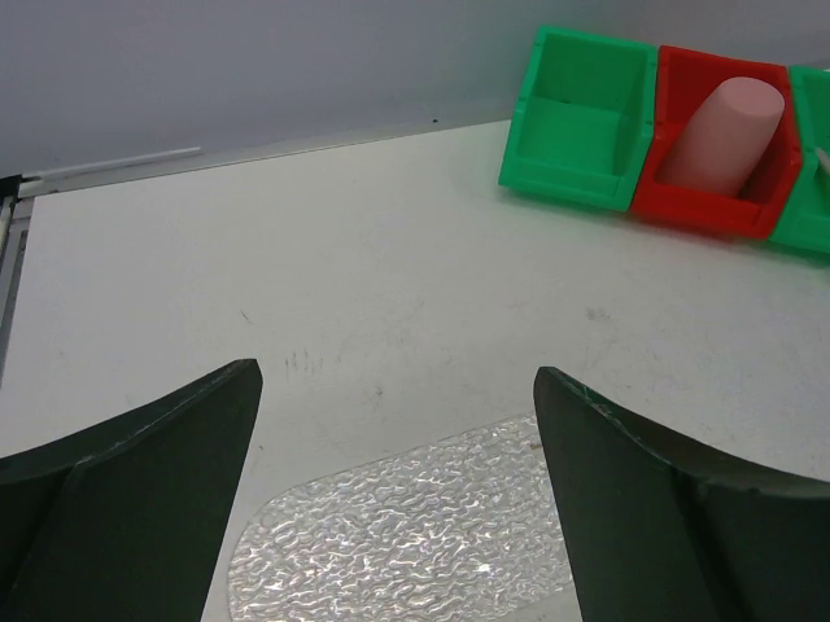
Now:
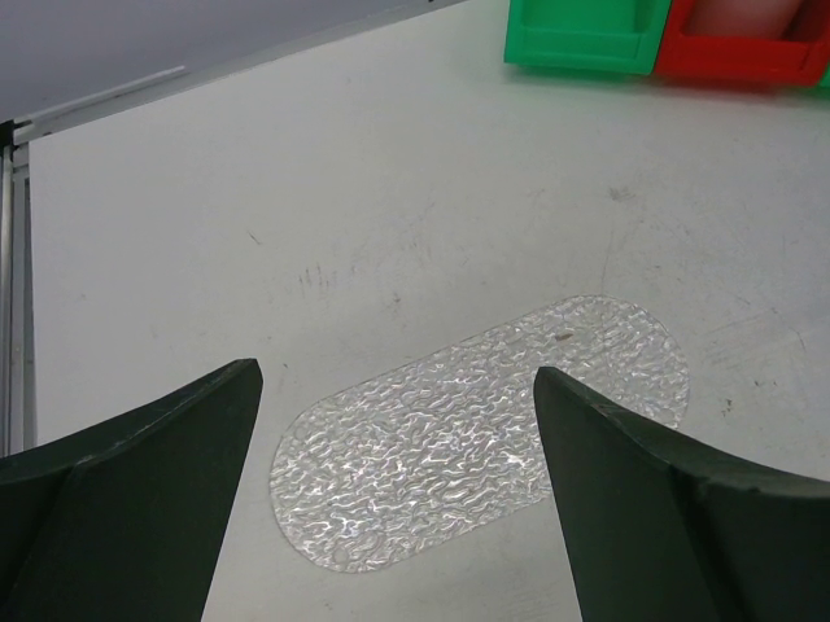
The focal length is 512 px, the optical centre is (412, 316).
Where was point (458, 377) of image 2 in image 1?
[433, 477]
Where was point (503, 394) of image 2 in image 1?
[476, 498]
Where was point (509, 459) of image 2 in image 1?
[477, 567]
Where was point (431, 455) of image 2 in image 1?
[399, 556]
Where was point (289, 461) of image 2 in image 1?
[252, 550]
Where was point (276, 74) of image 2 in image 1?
[287, 166]
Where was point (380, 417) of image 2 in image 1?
[352, 511]
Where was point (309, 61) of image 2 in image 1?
[319, 159]
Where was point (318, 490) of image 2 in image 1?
[279, 584]
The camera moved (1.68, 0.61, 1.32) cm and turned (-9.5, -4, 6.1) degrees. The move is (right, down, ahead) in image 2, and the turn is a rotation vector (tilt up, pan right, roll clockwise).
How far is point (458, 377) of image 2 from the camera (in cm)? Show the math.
Same point in image 1: (433, 477)
Lens distortion: small
With the camera's turn undone = (433, 477) rotated by (9.5, 4, -6.1) degrees = (480, 384)
Shift in x = 480 - 458 = 22 px
Pixels from centre = 480 - 412 = 68 px
Depth = (focal length * move right - pixels from centre * move ahead) / shift = (512 * 1.68 - 68 * 1.32) / 22 = (860.16 - 89.76) / 22 = 770.4 / 22 = 35.0 cm
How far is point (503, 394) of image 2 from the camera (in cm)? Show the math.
Same point in image 1: (476, 498)
Lens distortion: small
With the camera's turn undone = (476, 498) rotated by (9.5, 4, -6.1) degrees = (523, 399)
Shift in x = 523 - 503 = 20 px
Pixels from centre = 523 - 412 = 111 px
Depth = (focal length * move right - pixels from centre * move ahead) / shift = (512 * 1.68 - 111 * 1.32) / 20 = (860.16 - 146.52) / 20 = 713.64 / 20 = 35.7 cm
